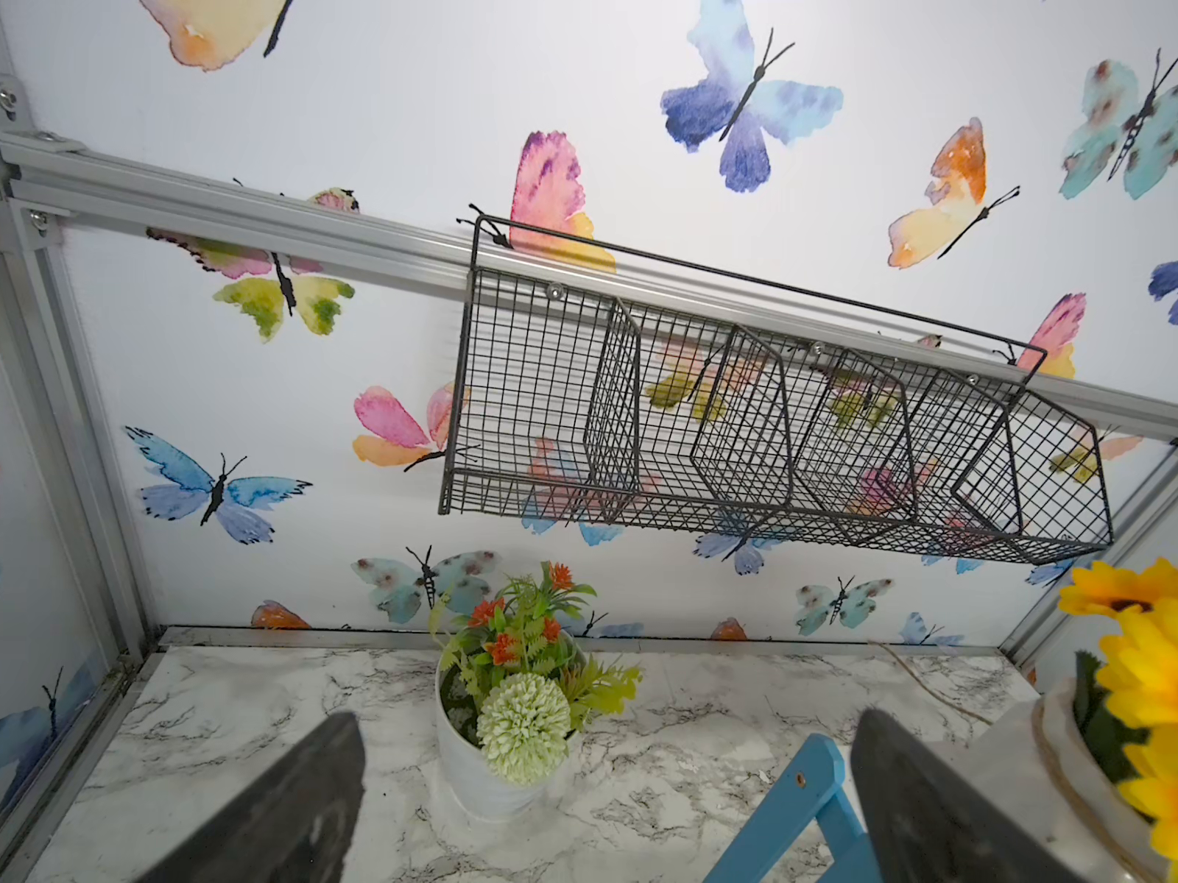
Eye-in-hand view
### If the sunflower pot near x=1031, y=761 stays put, which way does the pale pompom bloom go to reach it, right or left?
right

### in this photo, which way does the sunflower pot near x=1031, y=761 have to slide to end up at the white pot near x=491, y=798: right or left?
left

### In terms of width, is the pale pompom bloom larger than 50 millimeters? True or false?
True.

### If a person carried the pale pompom bloom to the sunflower pot near x=1031, y=761, would they be moving it farther from the camera or closer to the camera?
closer

### To reach where the sunflower pot near x=1031, y=761 sits, must the white pot near x=491, y=798 move closer to the camera or farther from the camera?
closer

